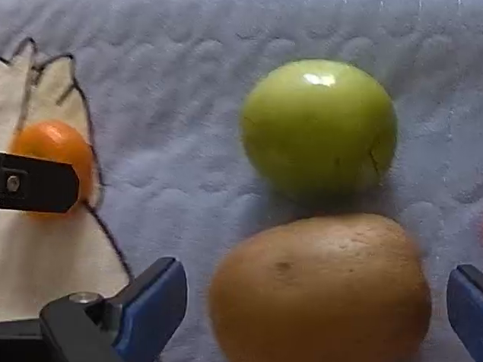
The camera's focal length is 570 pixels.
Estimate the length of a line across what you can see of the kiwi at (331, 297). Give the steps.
Actual span ≈ 6.4 cm
Edges: (211, 322), (425, 278)
Span in the image = √((425 - 211)² + (322 - 278)²) = 218 px
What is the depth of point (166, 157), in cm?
22.4
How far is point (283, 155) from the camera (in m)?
0.180
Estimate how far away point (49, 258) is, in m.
0.211
